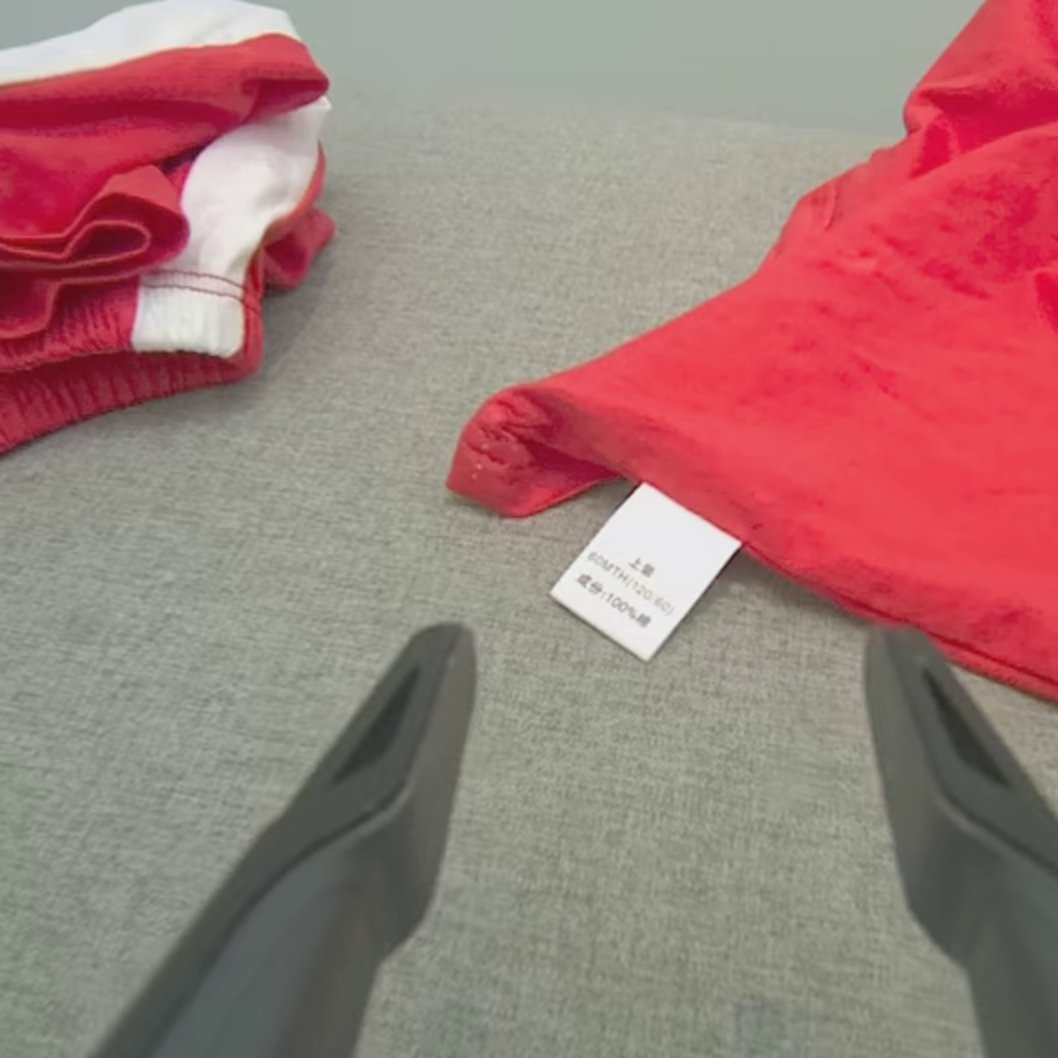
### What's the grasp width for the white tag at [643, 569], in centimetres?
About 2.6 cm across.

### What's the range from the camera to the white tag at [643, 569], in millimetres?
202 mm or so.

